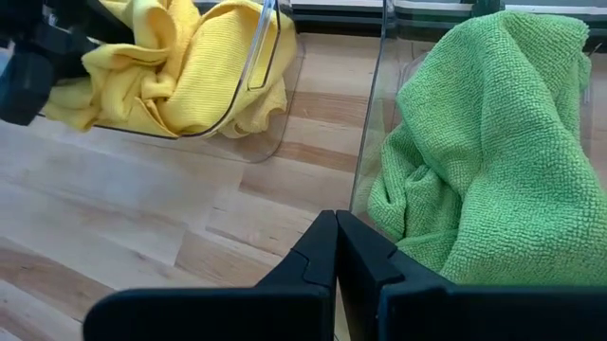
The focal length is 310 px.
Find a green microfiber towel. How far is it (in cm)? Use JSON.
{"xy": [487, 198], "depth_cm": 17.5}
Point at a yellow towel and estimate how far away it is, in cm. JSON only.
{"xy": [156, 91], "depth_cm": 24.4}
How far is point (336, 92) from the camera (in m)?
0.31
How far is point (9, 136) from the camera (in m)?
0.44
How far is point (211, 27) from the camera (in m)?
0.26
